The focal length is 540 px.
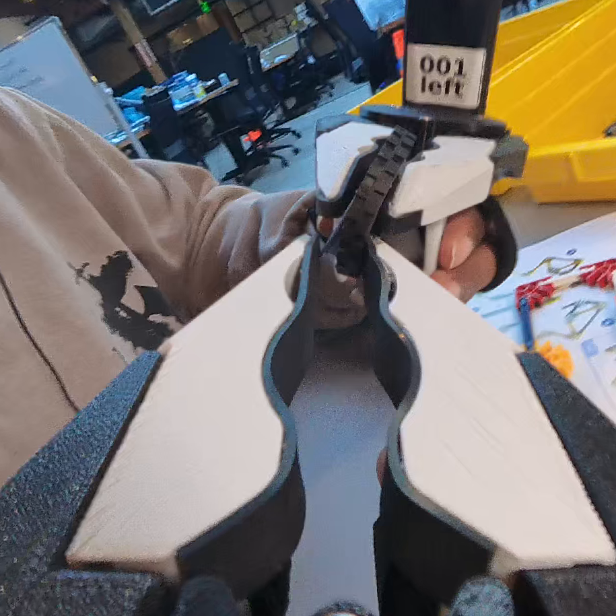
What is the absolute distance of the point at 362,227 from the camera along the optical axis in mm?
148

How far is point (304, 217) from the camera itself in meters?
0.372

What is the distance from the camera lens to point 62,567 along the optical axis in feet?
0.215

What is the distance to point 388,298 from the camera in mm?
109

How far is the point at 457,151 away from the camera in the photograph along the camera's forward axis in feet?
0.652

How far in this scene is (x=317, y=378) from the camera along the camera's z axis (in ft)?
1.220

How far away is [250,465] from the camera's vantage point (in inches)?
2.97
